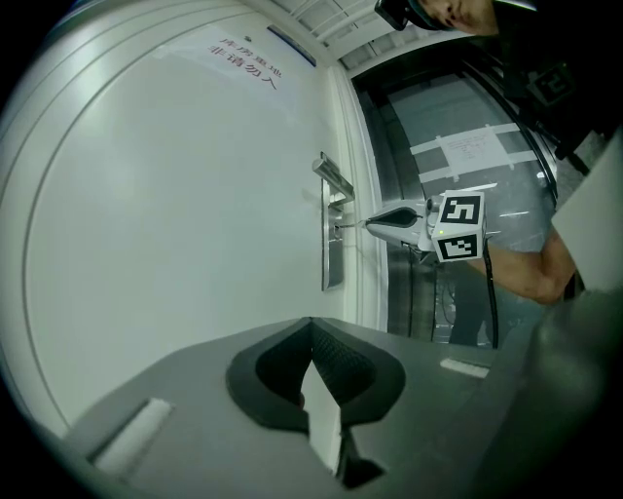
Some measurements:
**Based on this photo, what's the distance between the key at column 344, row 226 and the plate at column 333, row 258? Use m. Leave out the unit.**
0.089

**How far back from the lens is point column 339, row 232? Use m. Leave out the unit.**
0.335

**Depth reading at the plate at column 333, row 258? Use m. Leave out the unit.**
0.310

